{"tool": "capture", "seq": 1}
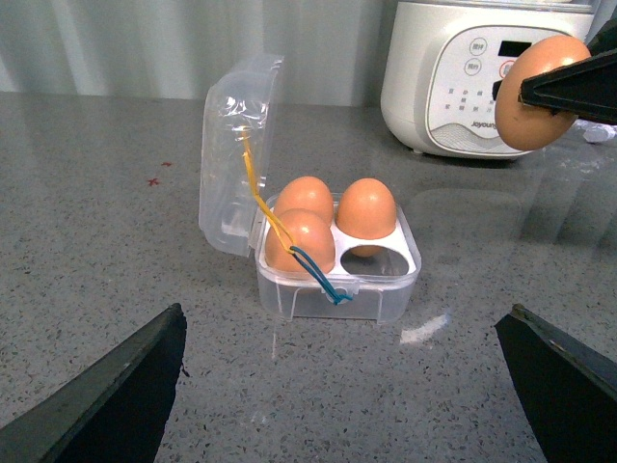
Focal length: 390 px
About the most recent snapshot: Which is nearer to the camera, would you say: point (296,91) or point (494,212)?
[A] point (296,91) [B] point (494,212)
[B] point (494,212)
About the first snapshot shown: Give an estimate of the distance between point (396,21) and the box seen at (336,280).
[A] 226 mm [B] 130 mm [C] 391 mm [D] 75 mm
[C] 391 mm
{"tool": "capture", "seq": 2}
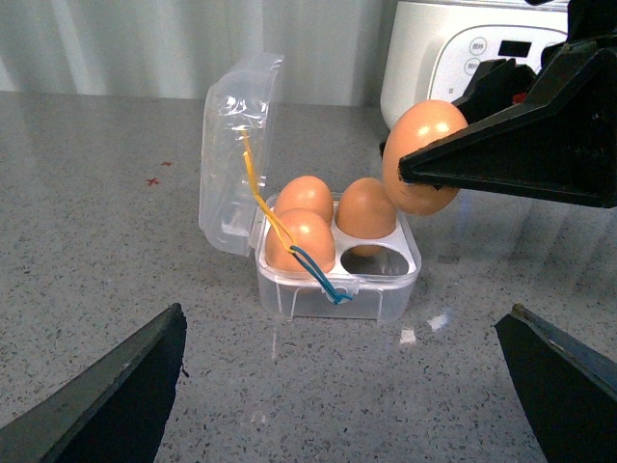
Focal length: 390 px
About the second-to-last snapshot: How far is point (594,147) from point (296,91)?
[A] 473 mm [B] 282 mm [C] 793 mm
[A] 473 mm
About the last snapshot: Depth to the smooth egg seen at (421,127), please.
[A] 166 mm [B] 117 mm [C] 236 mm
[A] 166 mm
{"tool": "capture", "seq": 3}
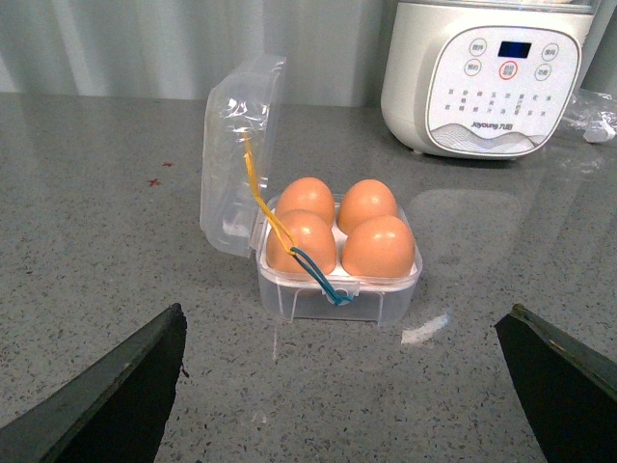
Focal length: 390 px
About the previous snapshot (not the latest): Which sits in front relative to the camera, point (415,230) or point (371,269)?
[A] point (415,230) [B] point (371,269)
[B] point (371,269)
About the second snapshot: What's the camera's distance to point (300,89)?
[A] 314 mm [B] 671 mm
[B] 671 mm
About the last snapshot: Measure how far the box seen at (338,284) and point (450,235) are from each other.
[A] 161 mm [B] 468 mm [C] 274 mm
[A] 161 mm
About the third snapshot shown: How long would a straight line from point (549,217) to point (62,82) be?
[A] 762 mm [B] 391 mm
[A] 762 mm
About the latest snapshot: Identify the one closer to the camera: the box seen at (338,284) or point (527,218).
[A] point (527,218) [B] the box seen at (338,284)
[B] the box seen at (338,284)
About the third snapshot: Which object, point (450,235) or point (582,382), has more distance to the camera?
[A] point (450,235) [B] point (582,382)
[A] point (450,235)
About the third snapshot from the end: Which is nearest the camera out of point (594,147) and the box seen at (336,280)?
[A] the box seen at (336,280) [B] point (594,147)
[A] the box seen at (336,280)
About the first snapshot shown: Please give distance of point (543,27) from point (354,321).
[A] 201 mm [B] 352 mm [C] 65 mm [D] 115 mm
[B] 352 mm
